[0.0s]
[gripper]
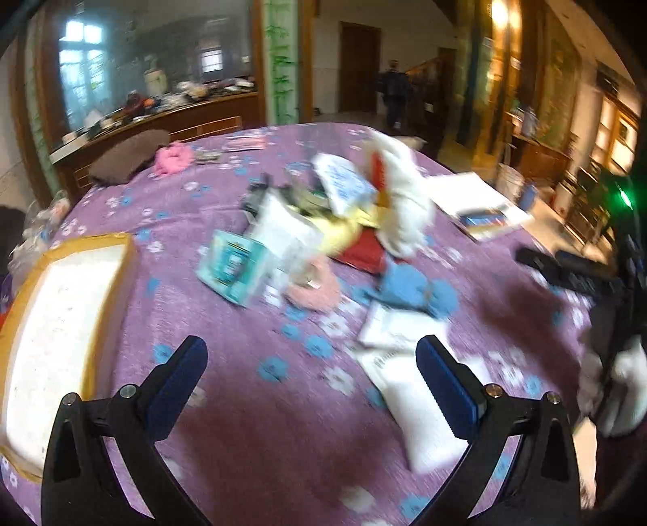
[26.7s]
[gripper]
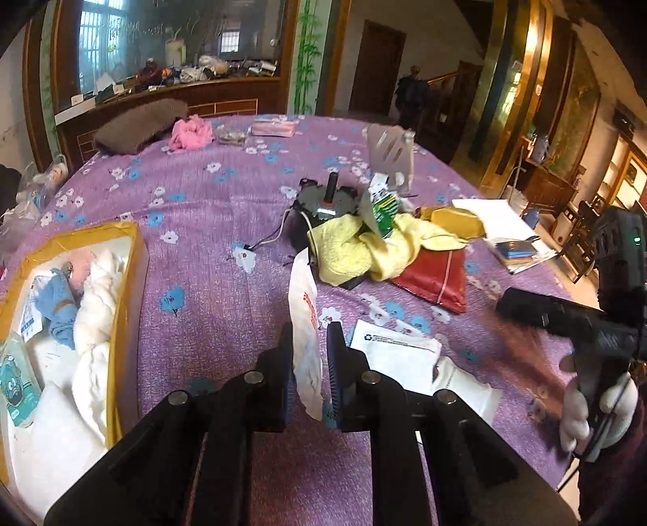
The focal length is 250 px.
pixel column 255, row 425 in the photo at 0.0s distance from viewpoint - 0.143 m
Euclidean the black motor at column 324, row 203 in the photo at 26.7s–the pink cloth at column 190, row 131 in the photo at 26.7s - 0.375 m
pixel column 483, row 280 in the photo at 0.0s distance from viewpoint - 0.237 m
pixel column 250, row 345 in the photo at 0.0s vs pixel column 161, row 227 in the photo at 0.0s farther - pixel column 161, row 227 in the photo at 0.0s
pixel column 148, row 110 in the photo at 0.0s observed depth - 0.830 m
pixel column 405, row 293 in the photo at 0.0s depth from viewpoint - 0.197 m
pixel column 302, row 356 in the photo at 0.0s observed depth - 0.184 m
